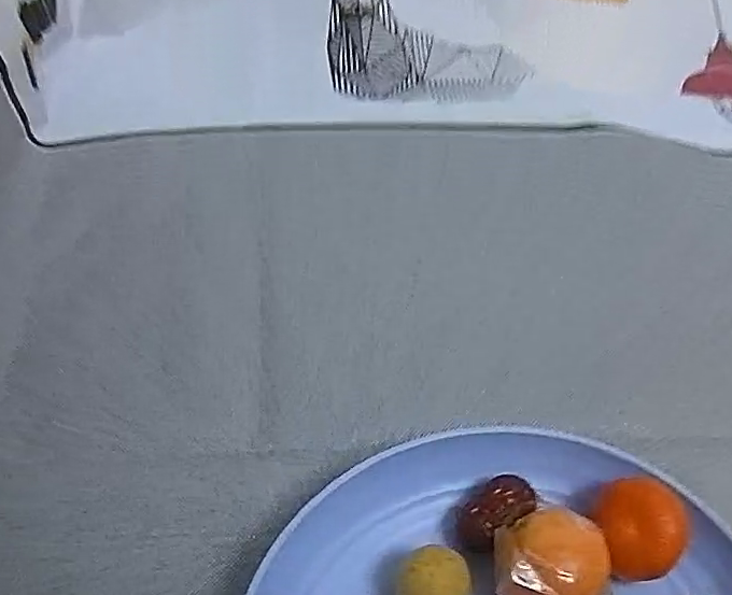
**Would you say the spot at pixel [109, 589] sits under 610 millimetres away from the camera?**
yes

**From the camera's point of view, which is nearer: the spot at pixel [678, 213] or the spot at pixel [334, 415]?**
the spot at pixel [334, 415]

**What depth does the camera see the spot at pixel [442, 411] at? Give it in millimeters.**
around 319 millimetres

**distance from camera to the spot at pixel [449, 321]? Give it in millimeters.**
around 353 millimetres

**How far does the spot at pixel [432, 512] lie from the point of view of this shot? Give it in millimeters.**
around 276 millimetres

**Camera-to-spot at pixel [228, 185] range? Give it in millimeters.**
around 405 millimetres

